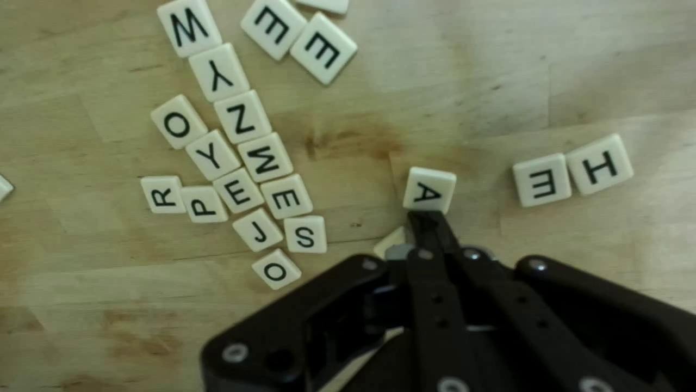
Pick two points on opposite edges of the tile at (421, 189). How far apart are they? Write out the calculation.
True span ≈ 2.0 cm
Opposite edges: (405, 187), (452, 195)
Span in pixels = √((452 - 405)² + (195 - 187)²) = 48 px
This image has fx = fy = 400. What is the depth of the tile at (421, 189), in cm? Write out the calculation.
Depth = focal length · true span / span in pixels = 400 · 2.0 / 48 = 16.7 cm
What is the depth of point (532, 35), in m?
0.135
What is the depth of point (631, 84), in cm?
13.8
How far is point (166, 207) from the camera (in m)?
0.192
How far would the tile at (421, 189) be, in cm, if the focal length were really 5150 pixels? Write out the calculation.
Depth = focal length · true span / span in pixels = 5150 · 2.0 / 48 = 214.6 cm
